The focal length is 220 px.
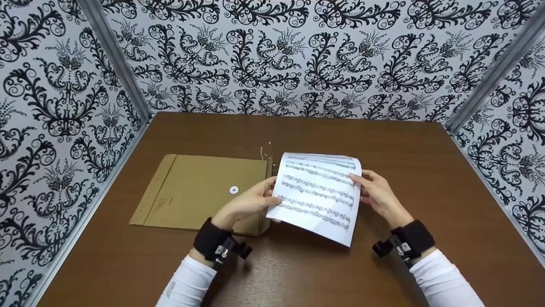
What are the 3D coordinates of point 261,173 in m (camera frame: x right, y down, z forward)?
(-0.028, 0.065, 0.672)

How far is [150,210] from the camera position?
1.921 feet

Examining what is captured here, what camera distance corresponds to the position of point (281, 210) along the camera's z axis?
48.2 centimetres

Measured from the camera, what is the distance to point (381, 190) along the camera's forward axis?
0.501 metres

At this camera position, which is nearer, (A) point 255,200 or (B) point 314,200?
(A) point 255,200

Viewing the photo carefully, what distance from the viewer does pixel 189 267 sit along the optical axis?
0.392 metres

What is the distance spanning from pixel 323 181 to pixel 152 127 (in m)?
0.652

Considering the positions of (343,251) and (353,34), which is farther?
(353,34)

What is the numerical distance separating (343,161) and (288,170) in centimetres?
16.4

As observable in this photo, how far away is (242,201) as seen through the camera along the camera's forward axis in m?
0.437

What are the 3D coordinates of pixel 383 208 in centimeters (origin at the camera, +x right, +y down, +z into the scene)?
(24.6, 12.4, 48.5)

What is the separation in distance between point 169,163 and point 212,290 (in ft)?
1.279

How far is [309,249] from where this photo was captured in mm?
534

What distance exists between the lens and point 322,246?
1.762 feet

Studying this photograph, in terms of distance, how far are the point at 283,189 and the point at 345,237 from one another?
0.173 metres

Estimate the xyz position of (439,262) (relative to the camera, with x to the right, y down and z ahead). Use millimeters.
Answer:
(305, 200, 403)

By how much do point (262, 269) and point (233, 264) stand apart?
6.8 cm

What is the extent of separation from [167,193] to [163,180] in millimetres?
53

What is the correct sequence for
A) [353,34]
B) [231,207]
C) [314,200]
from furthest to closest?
1. [353,34]
2. [314,200]
3. [231,207]

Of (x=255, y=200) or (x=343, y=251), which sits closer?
(x=255, y=200)

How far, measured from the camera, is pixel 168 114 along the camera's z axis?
34.31 inches

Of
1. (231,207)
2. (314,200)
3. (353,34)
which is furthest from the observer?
(353,34)

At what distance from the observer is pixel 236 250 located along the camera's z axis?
1.457ft
